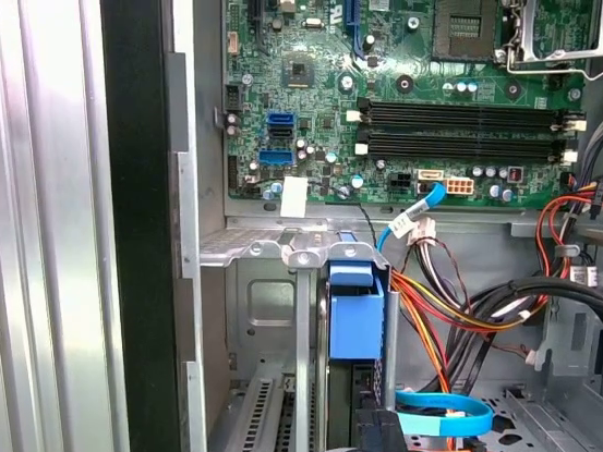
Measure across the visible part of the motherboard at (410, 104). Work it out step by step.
Real size ≈ 24.3 cm
Edge pixels: (225, 104), (579, 104)
Size in the image = 579 − 225 = 354 px
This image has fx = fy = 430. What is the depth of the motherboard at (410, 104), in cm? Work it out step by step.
Depth = focal length × real size / size in the image = 430 × 24.3 / 354 = 29.5 cm
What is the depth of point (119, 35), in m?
0.135
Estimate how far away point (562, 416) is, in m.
0.316
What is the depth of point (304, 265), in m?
0.167
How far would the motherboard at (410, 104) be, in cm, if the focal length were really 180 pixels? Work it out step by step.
Depth = focal length × real size / size in the image = 180 × 24.3 / 354 = 12.4 cm
